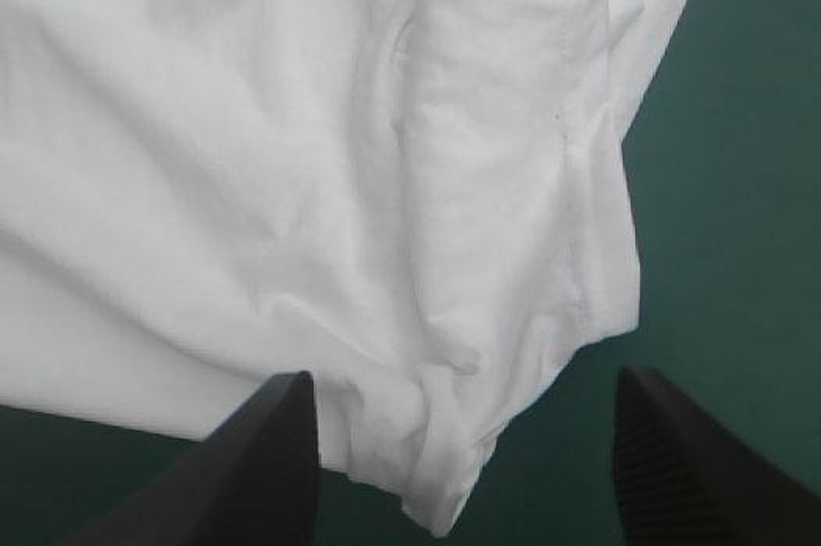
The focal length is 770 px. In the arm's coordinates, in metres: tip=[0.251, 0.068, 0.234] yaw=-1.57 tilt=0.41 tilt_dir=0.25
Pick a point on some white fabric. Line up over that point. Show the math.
White fabric: at (278, 127)
Going straight down, the gripper lands at: (493, 335)
Error right in the picture ≈ -0.079 m
Error up in the picture ≈ 0.071 m
Picture right, in the arm's axes = (cos(yaw), sin(yaw)) = (cos(-1.57), sin(-1.57)) = (0.001, -1.000)
Picture up, in the arm's axes = (-sin(yaw), cos(yaw)) = (1.000, 0.001)
Move = error right × picture right + error up × picture up = -0.079 × (0.001, -1.000) + 0.071 × (1.000, 0.001) = (0.071, 0.079) m
New position = tip + move = (0.251, 0.068) + (0.071, 0.079) = (0.322, 0.147) m
Distance to move = √(0.071² + 0.079²) = 0.106 m
Lined up to begin with (within 0.02 m)? 0.106 ≥ 0.02, so no
